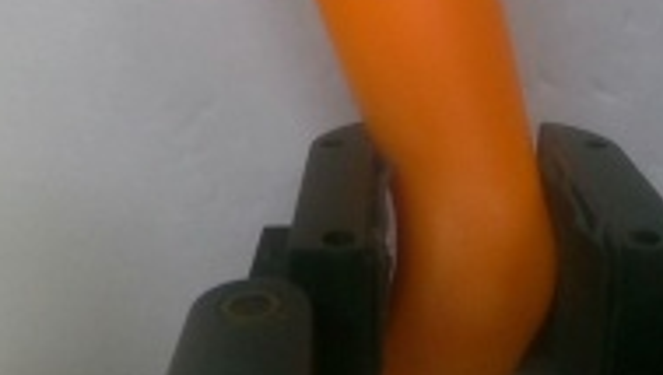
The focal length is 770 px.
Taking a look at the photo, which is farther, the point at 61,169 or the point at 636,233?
the point at 61,169

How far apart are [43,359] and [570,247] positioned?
0.085 m

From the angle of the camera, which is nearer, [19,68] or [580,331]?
[580,331]

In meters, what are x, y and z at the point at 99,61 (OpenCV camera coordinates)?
(-0.038, -0.021, 0.128)

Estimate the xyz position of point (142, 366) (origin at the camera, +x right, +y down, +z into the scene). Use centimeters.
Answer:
(-2.9, 2.7, 12.1)

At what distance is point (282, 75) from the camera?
0.406ft

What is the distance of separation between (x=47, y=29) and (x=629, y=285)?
10.3 cm

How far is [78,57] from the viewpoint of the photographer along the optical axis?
129 millimetres

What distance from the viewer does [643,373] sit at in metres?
0.070

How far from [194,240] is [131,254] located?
0.40 inches

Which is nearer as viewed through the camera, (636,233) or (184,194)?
(636,233)

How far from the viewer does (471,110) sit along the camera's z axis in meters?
0.080

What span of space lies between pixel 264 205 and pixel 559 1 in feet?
0.188

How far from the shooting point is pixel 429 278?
0.085m

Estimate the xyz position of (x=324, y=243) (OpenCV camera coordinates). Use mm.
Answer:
(-1, 5, 72)

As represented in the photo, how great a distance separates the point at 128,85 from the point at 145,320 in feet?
0.124

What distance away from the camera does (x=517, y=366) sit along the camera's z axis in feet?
0.275

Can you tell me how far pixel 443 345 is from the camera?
8.3 cm

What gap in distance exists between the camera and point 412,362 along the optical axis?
83 millimetres

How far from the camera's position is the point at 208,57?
126 mm
